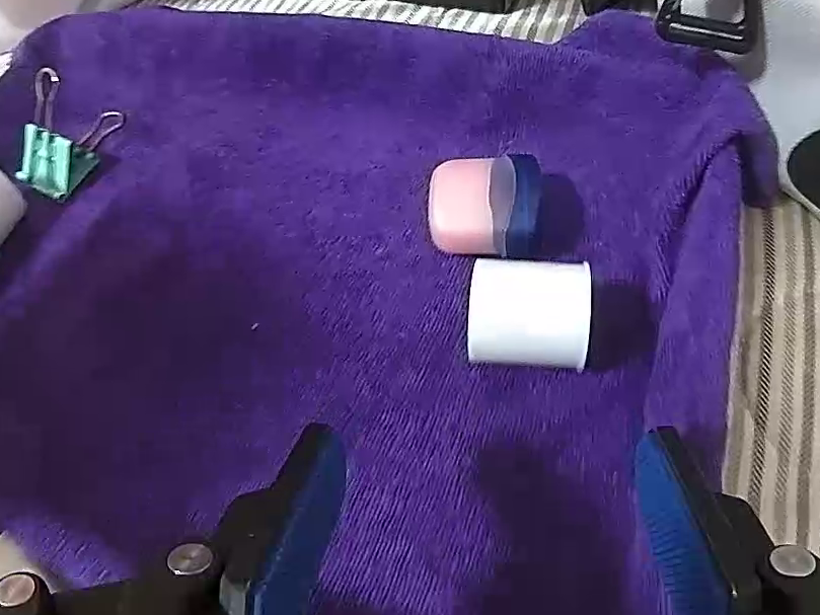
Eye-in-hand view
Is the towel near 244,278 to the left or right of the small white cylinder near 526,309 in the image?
left
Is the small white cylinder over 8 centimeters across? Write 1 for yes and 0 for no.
0
